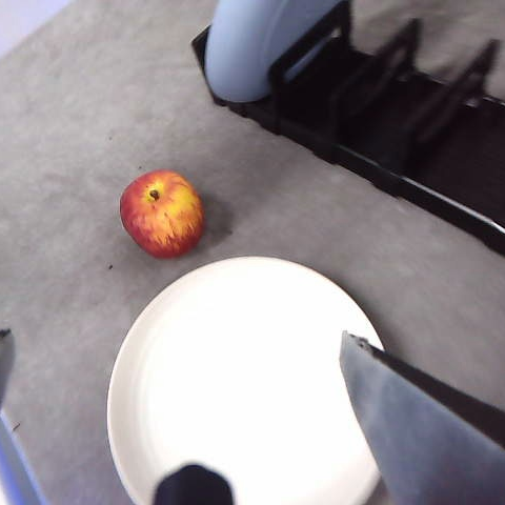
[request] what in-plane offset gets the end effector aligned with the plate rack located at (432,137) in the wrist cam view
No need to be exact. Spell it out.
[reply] right one hundred ninety-seven millimetres, up nineteen millimetres
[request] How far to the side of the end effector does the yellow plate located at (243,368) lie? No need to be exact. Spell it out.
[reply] right forty-three millimetres
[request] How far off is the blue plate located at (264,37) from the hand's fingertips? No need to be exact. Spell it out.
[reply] three hundred ten millimetres
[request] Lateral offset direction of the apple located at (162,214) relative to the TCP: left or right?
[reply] left
